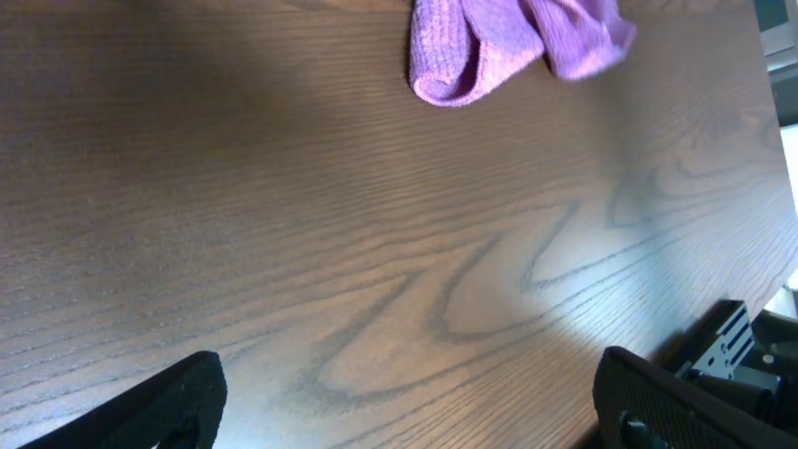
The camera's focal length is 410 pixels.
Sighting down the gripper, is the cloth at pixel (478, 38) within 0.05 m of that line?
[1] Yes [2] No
[2]

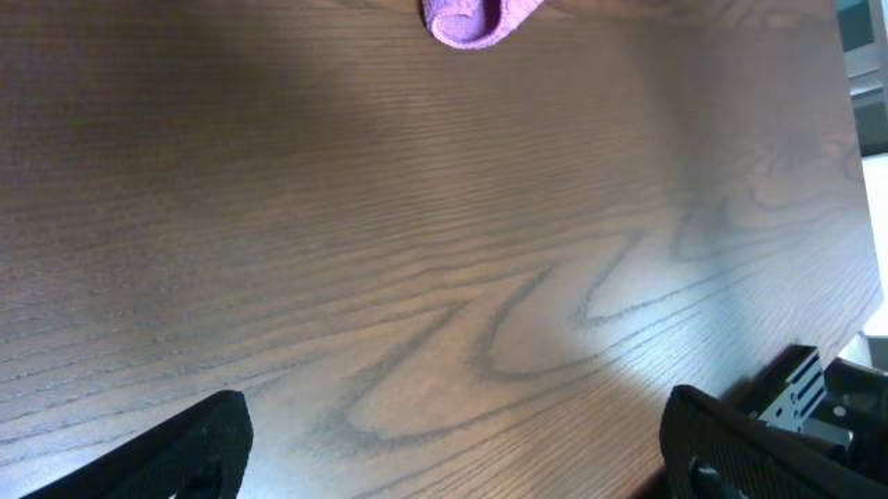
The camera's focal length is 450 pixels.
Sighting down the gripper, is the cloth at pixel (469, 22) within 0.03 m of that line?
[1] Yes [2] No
[2]

